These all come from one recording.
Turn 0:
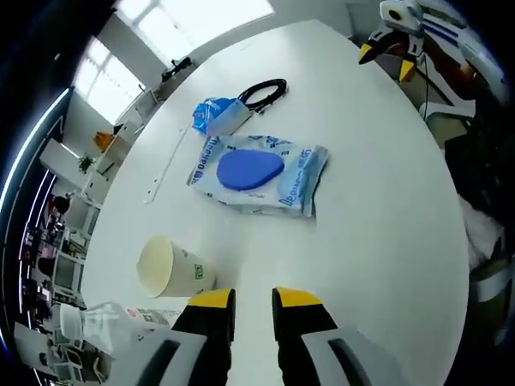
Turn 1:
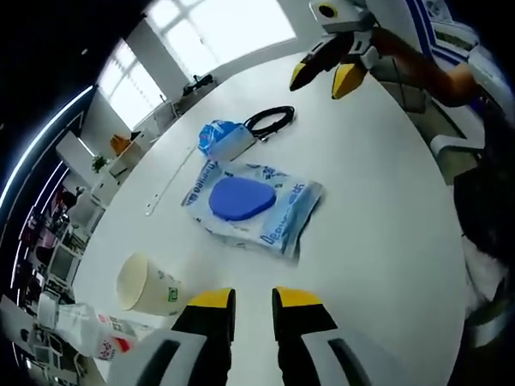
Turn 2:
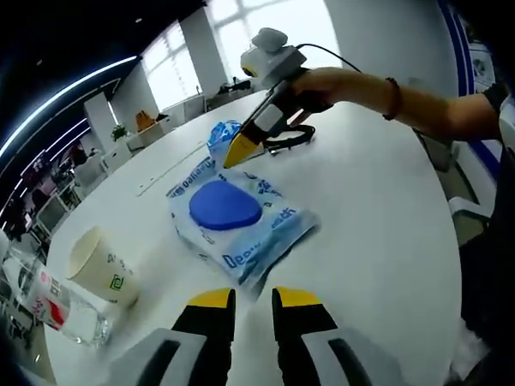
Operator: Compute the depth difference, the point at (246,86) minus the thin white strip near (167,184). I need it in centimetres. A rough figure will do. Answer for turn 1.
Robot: 43 cm behind.
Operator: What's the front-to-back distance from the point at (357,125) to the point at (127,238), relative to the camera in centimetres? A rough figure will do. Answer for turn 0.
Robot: Just about 15 cm.
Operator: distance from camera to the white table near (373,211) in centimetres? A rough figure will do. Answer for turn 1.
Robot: Its depth is about 18 cm.
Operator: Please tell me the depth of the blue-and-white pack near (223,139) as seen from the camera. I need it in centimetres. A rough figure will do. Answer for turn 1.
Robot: I'd say 35 cm.
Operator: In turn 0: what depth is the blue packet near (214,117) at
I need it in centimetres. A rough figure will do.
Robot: It's 33 cm away.
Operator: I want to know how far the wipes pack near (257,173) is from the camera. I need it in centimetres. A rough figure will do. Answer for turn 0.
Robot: Somewhere near 25 cm.
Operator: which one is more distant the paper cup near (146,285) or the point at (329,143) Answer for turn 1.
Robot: The point at (329,143), by depth.
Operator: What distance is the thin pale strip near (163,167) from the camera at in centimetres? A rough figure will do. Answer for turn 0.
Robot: The camera is 45 cm from the thin pale strip near (163,167).
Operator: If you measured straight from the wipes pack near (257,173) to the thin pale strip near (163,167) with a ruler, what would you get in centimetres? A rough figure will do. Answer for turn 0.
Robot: Roughly 34 cm.
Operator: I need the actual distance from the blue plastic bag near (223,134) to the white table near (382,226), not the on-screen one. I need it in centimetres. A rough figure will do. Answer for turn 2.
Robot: Looks like 31 cm.
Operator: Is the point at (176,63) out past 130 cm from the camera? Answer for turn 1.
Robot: Yep.
